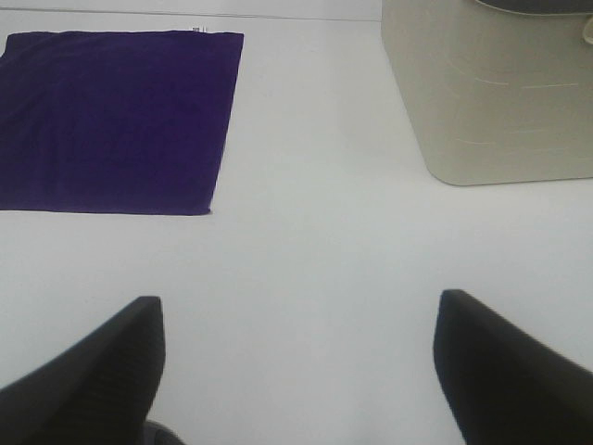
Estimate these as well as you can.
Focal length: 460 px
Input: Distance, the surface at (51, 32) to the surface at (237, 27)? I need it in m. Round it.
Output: 0.24 m
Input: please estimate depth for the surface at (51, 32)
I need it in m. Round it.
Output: 0.62 m
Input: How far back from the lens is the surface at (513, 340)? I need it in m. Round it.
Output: 0.09 m
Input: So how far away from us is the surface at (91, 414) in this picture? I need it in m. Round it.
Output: 0.08 m
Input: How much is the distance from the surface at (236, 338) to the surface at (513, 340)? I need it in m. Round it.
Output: 0.28 m
